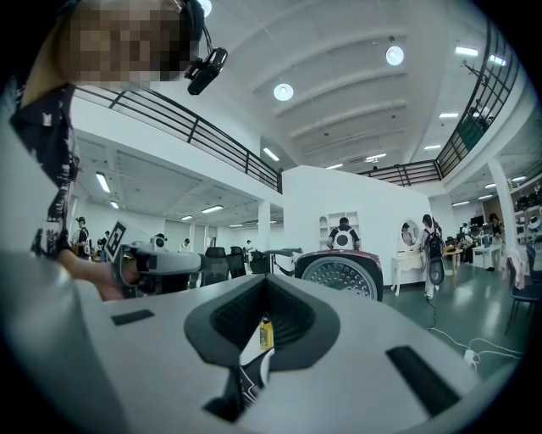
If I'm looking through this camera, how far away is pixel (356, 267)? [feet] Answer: 0.9 feet
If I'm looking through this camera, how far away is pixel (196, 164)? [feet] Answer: 6.7 feet
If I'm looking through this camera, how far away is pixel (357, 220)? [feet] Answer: 8.9 feet
